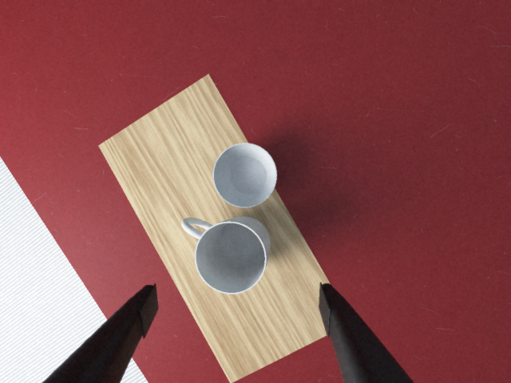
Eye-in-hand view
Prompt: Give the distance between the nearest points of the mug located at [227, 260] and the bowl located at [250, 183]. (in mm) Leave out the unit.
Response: 14

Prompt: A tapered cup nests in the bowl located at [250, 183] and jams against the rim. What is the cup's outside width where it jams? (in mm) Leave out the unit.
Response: 88

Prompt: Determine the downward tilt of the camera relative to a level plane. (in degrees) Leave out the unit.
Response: 82

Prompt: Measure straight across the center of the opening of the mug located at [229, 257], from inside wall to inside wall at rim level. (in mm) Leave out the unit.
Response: 86

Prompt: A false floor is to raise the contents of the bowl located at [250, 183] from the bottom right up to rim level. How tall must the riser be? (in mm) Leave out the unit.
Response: 37

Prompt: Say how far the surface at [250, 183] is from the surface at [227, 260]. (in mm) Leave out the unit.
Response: 125

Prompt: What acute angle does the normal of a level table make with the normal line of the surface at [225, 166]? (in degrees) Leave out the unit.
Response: 64

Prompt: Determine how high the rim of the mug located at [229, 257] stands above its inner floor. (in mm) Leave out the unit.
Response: 100

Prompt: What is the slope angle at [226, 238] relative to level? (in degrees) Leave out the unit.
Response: 0

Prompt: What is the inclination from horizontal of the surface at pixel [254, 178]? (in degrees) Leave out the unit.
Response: 0

